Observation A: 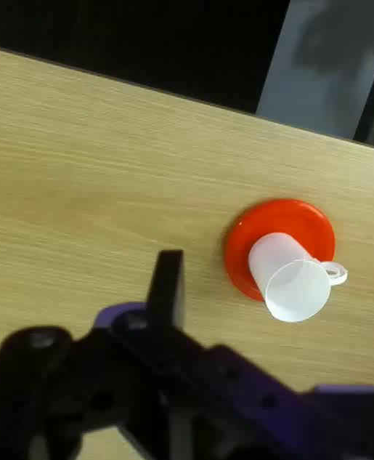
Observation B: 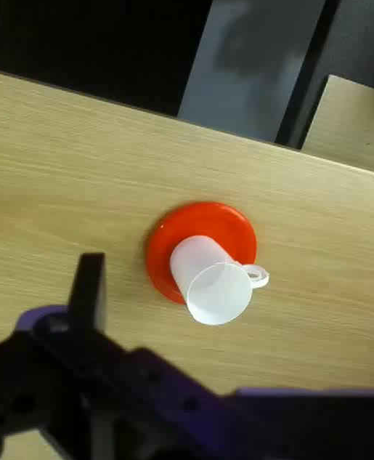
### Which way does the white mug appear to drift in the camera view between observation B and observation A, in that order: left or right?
right

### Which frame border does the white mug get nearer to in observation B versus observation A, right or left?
left

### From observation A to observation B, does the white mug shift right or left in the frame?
left

